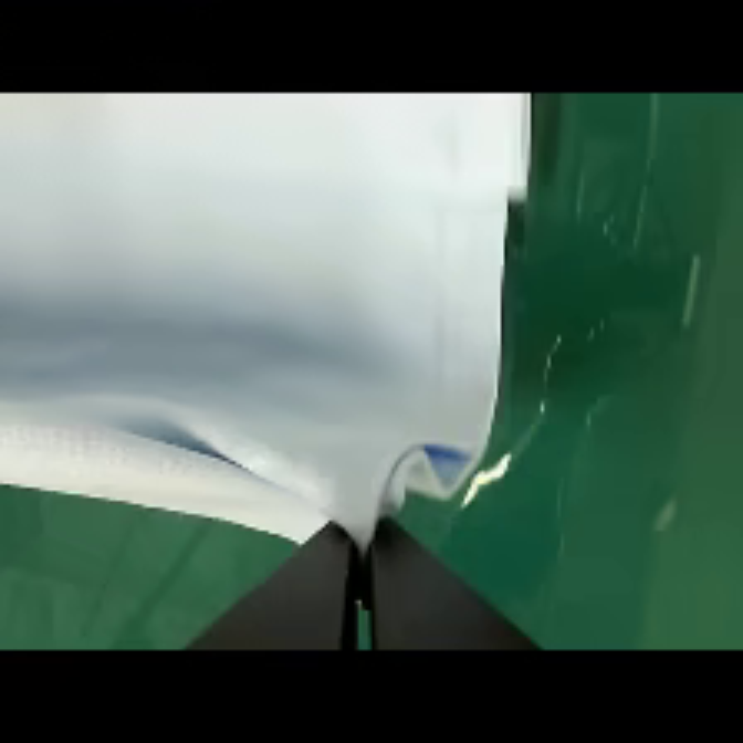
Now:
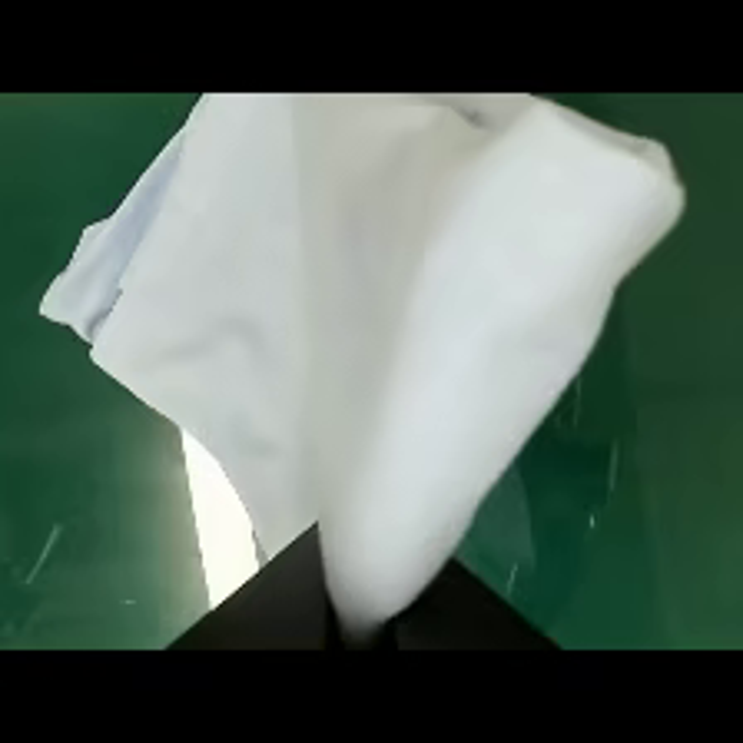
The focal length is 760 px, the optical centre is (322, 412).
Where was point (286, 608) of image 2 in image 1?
on the gripper
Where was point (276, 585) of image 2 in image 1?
on the gripper
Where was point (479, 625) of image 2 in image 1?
on the gripper
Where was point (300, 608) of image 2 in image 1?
on the gripper
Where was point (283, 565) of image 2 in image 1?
on the gripper
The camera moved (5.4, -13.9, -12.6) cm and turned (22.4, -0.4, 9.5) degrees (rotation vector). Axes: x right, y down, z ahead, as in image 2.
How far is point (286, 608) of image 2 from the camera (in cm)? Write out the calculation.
In image 1: it moves with the camera, so can't triangulate
Depth by eye ≈ 11.7 cm
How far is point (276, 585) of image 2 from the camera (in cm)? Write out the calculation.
In image 1: it moves with the camera, so can't triangulate
Depth by eye ≈ 12.6 cm
